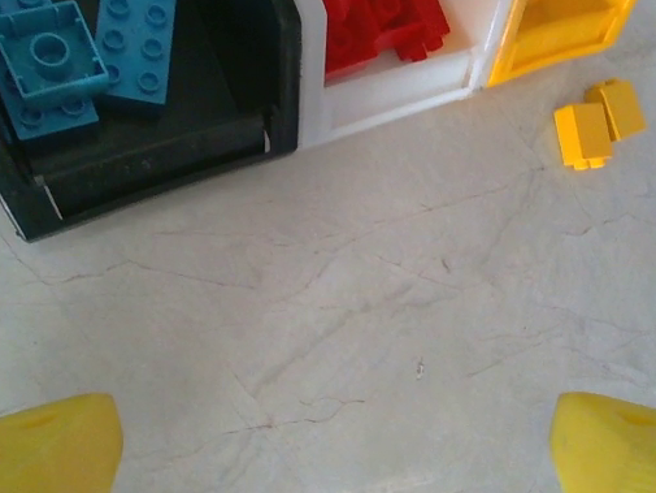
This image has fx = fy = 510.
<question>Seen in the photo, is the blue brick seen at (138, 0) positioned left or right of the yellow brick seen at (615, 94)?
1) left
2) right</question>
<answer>1)</answer>
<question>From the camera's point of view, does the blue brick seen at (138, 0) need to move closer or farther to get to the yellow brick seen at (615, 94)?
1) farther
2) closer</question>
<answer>1)</answer>
